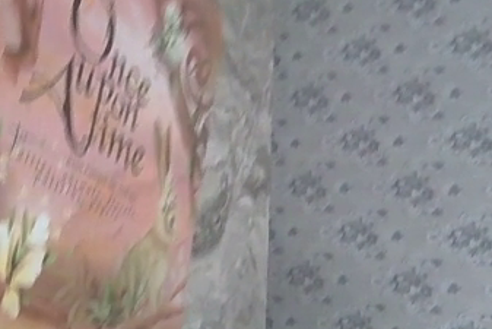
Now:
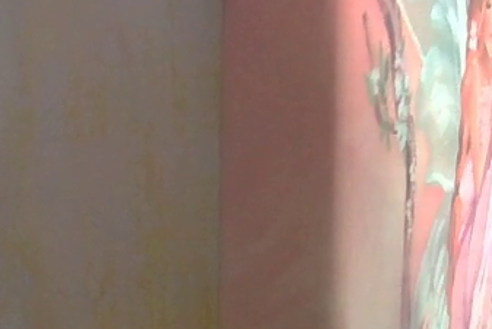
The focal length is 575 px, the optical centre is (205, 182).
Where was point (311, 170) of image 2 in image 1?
out of view
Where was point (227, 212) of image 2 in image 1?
out of view
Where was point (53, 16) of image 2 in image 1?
out of view
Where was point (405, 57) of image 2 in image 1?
out of view
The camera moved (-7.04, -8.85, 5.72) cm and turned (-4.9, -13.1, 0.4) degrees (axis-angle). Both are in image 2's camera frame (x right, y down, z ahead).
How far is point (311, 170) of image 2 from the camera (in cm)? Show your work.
Same point in image 1: out of view, so can't triangulate
Depth ≈ 6.4 cm
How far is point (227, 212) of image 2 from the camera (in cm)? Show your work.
Same point in image 1: out of view, so can't triangulate
Depth ≈ 6.9 cm
